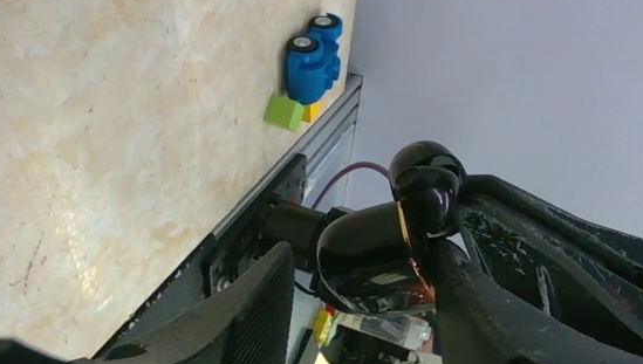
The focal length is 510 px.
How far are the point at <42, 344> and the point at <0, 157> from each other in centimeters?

11.4

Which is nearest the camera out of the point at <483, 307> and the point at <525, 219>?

point at <483, 307>

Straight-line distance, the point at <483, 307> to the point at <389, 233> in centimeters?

4.7

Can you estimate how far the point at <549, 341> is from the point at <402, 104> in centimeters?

66.9

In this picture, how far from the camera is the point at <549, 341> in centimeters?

7.7

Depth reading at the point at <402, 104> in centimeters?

72.7

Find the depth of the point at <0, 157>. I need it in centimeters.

22.3

